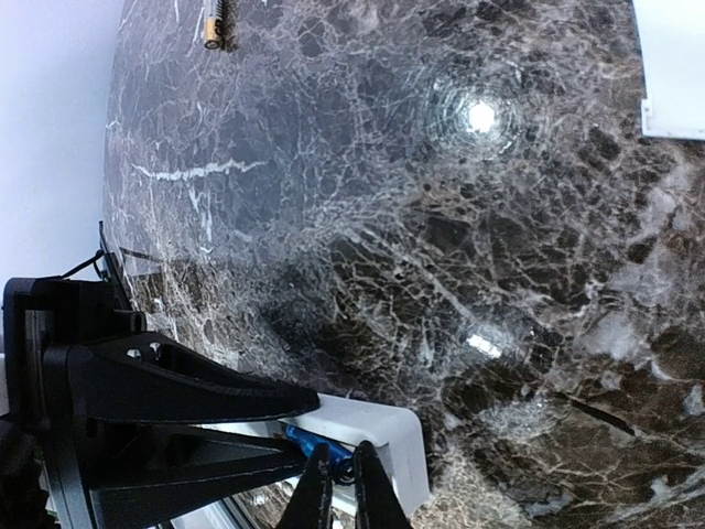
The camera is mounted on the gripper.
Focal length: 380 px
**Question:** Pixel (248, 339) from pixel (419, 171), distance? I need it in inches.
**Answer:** Roughly 4.9 in in a straight line.

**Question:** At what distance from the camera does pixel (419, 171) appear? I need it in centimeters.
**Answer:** I'd estimate 9.7 cm.

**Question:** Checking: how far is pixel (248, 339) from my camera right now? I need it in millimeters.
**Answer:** Estimated at 182 mm.

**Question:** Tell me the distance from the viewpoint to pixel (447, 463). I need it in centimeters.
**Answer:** The depth is 10.0 cm.

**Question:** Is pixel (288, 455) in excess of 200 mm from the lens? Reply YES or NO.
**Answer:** NO

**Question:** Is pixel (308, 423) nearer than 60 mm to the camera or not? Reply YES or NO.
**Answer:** NO

